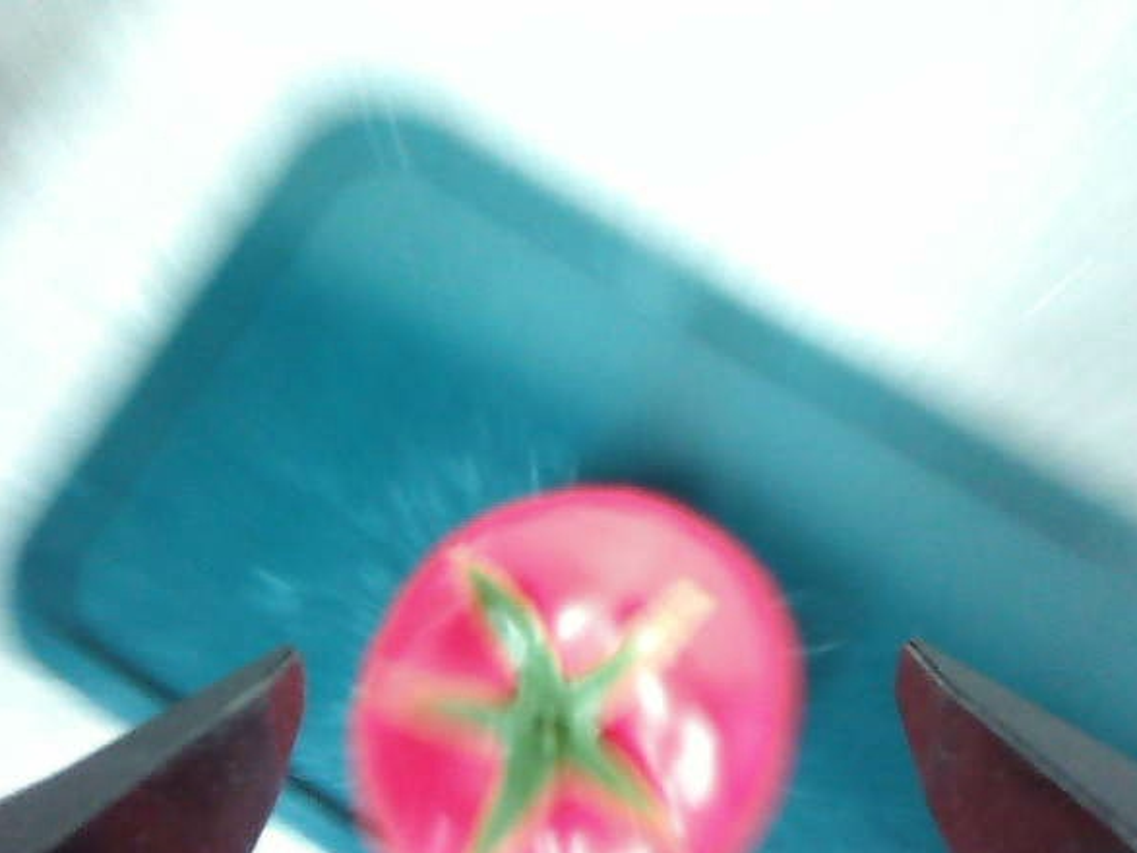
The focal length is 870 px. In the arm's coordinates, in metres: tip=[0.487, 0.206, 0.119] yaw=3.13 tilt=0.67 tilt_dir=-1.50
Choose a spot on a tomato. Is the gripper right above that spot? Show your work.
Tomato: pixel (574, 706)
Spot straight below the gripper: (611, 678)
Gap right in the image ≈ -0.006 m
Gap up in the image ≈ -0.005 m
Image right, in the arm's axes = (cos(yaw), sin(yaw)) = (cos(3.13), sin(3.13)) = (-1.000, 0.012)
Image up, in the arm's axes = (-sin(yaw), cos(yaw)) = (-0.012, -1.000)
Move = gap right * image right + gap up * image up = -0.006 * (-1.000, 0.012) + (-0.005) * (-0.012, -1.000) = (0.006, 0.005) m
Target = tip + move = (0.487, 0.206) + (0.006, 0.005) = (0.493, 0.211) m
Length of the move = sqrt(0.006^2 + 0.005^2) = 0.008 m
Lined up (within 0.02 m)? 0.008 < 0.02, so yes
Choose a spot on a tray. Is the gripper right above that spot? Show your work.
Tray: pixel (256, 485)
Spot straight below the gripper: (611, 678)
Gap right in the image ≈ -0.087 m
Gap up in the image ≈ 0.046 m
Image right, in the arm's axes = (cos(yaw), sin(yaw)) = (cos(3.13), sin(3.13)) = (-1.000, 0.012)
Image up, in the arm's axes = (-sin(yaw), cos(yaw)) = (-0.012, -1.000)
Move = gap right * image right + gap up * image up = -0.087 * (-1.000, 0.012) + 0.046 * (-0.012, -1.000) = (0.086, -0.047) m
Target = tip + move = (0.487, 0.206) + (0.086, -0.047) = (0.573, 0.159) m
Length of the move = sqrt(0.086^2 + (-0.047)^2) = 0.098 m
Lined up (within 0.02 m)? 0.098 >= 0.02, so no
